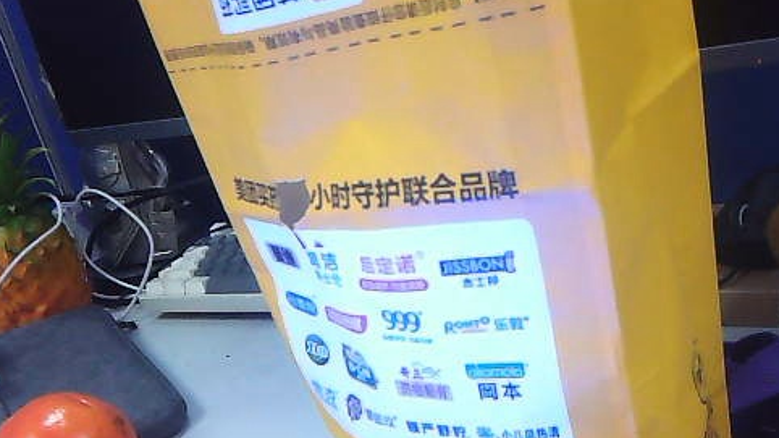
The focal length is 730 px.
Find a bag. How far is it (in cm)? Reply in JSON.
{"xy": [438, 96], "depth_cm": 18.7}
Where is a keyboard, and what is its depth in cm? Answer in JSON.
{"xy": [209, 280], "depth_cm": 68.7}
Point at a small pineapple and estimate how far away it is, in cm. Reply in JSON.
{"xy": [4, 209], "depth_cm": 67.5}
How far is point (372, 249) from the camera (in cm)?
22.1
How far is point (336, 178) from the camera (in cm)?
21.5
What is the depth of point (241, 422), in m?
0.514
